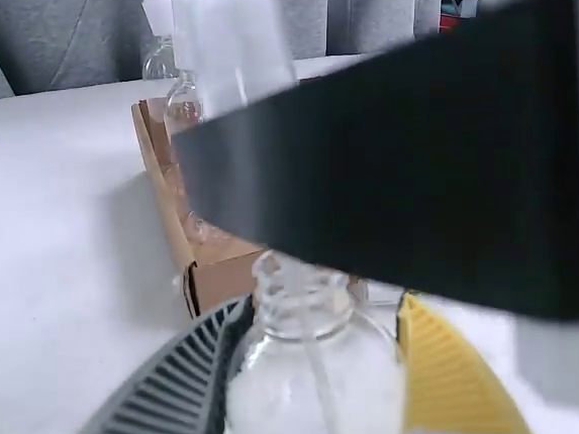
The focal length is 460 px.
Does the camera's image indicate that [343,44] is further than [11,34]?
Yes

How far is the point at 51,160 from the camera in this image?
0.350 metres

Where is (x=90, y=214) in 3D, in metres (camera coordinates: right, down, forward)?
(-0.132, -0.002, 0.307)

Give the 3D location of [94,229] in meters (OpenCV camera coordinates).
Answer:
(-0.124, 0.008, 0.296)

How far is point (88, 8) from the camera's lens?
40.1cm

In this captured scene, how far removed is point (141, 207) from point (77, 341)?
0.104 meters

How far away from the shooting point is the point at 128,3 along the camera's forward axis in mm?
406

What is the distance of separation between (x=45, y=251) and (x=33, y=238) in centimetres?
1.7

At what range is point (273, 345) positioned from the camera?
0.346 feet

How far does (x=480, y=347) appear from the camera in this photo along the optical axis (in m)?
0.237

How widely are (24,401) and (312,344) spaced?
176mm

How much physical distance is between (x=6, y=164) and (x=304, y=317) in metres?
0.328

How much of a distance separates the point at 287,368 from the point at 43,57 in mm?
423

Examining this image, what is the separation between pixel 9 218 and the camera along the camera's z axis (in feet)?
0.995

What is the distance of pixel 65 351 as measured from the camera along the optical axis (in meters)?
0.232

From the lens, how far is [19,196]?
1.047 ft

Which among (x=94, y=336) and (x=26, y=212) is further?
(x=26, y=212)

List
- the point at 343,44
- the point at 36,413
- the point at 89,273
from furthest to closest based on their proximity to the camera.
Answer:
the point at 343,44
the point at 89,273
the point at 36,413

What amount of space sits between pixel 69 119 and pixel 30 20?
0.092 meters

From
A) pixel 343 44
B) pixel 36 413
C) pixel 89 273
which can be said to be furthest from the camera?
pixel 343 44

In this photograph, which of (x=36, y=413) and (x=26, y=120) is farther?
(x=26, y=120)

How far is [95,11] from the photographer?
0.404 m

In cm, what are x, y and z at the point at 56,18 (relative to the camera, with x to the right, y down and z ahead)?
(-20.2, -17.2, 39.9)
